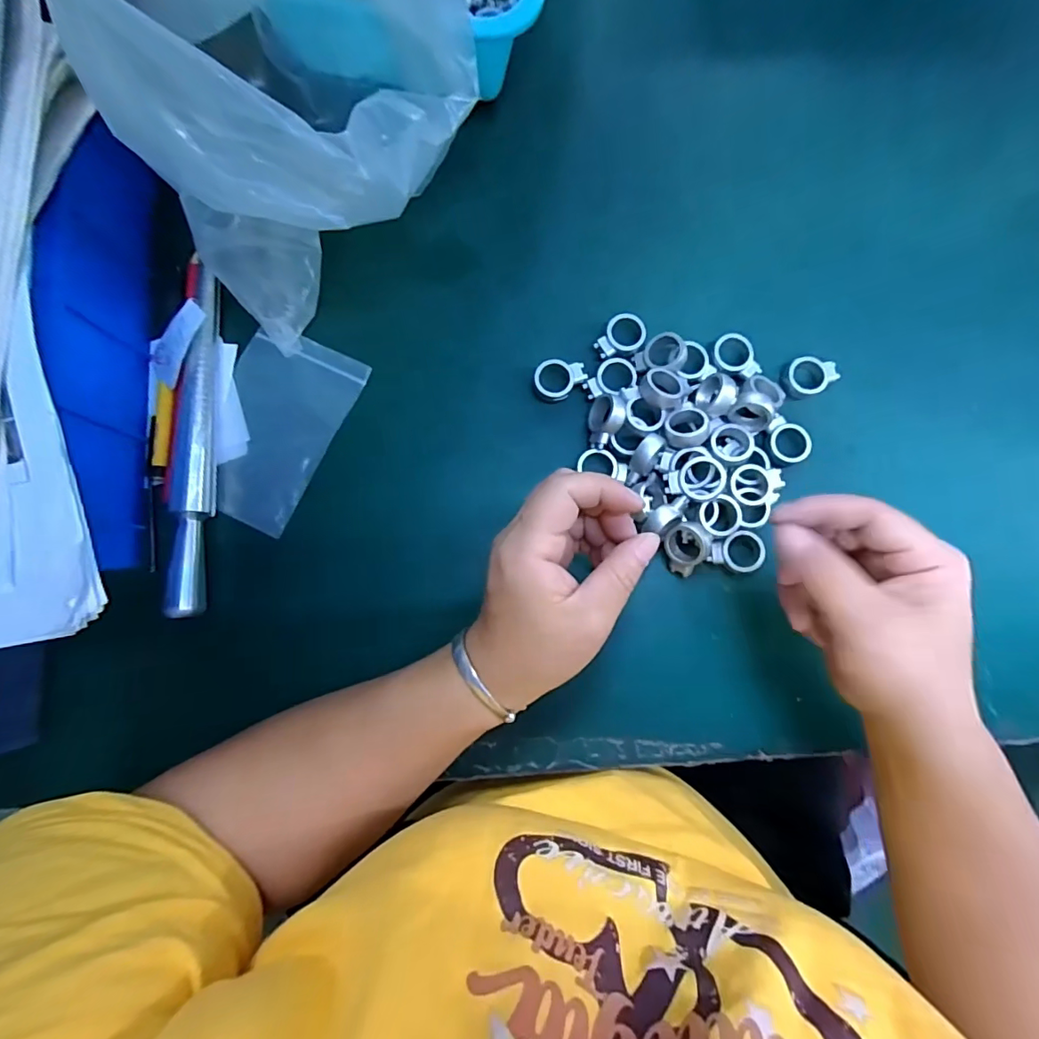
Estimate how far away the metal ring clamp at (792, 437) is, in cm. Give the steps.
Edges: (781, 415), (781, 464)
Actual size ≈ 3.1 cm
Apparent size = 464 - 415 = 49 px
Focal length ≈ 520 px
Depth = focal length · actual size / apparent size = 520 · 3.1 / 49 = 32.9 cm
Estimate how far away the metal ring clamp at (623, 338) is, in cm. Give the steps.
Edges: (594, 342), (645, 342)
Actual size ≈ 3.3 cm
Apparent size = 645 - 594 = 51 px
Depth = focal length · actual size / apparent size = 520 · 3.3 / 51 = 33.6 cm
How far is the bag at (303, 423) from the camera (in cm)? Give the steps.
Edges: (317, 343), (230, 517)
Actual size ≈ 12.4 cm
Apparent size = √((317 - 230)² + (517 - 343)²) = 195 px
Depth = focal length · actual size / apparent size = 520 · 12.4 / 195 = 33.1 cm
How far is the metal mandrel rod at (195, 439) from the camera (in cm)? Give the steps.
Edges: (195, 262), (189, 617)
Actual size ≈ 21.9 cm
Apparent size = √((195 - 189)² + (617 - 262)²) = 355 px
Depth = focal length · actual size / apparent size = 520 · 21.9 / 355 = 32.1 cm
